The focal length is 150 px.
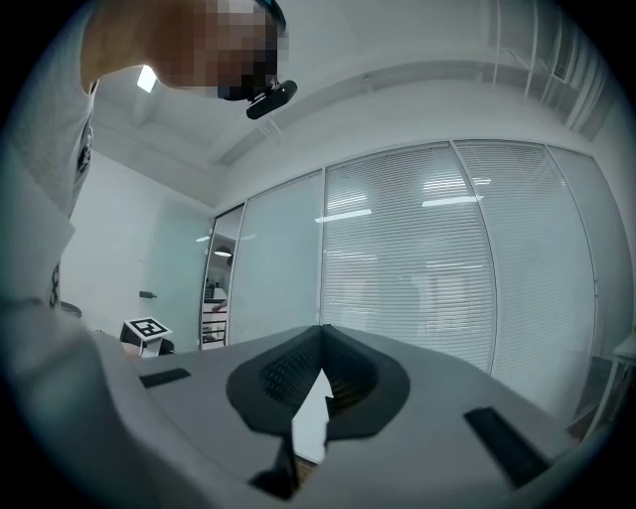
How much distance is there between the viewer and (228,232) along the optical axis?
71.49 inches

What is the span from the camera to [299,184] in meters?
1.31

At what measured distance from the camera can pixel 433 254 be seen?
0.74 m

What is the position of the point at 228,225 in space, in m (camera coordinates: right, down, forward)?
(-1.254, -0.375, 1.859)

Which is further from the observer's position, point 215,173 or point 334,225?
point 215,173

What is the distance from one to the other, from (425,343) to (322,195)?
1.22 metres

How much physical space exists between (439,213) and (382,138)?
2.572 ft

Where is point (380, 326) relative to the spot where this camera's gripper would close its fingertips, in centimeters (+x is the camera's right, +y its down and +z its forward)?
(35.9, 37.8, 68.1)

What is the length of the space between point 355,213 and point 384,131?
82.0cm

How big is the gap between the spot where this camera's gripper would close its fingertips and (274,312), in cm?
115.2

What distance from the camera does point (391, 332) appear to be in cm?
75.0

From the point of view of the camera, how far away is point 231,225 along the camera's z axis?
181.7cm

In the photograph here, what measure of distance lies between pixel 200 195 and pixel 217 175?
0.49 m

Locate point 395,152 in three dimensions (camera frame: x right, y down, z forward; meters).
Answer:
(0.584, -0.774, 0.966)

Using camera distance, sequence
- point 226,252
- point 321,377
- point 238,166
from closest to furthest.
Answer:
point 321,377, point 226,252, point 238,166

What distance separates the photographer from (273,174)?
1.53 meters

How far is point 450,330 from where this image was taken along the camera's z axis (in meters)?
0.60

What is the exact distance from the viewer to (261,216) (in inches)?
57.16

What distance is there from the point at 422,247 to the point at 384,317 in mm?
467

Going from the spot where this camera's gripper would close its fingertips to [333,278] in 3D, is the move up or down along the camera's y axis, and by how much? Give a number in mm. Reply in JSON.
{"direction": "down", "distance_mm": 122}

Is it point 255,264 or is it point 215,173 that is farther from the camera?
point 215,173

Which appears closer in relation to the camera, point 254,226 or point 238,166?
point 254,226

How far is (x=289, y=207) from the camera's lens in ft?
4.26

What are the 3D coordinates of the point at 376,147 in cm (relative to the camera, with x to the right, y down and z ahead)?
(45.5, -84.4, 102.4)

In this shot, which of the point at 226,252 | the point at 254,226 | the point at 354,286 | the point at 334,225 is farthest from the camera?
the point at 226,252

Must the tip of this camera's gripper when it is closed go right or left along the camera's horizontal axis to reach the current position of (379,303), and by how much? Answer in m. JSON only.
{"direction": "right", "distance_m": 0.356}

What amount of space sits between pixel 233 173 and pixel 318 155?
5.485 ft
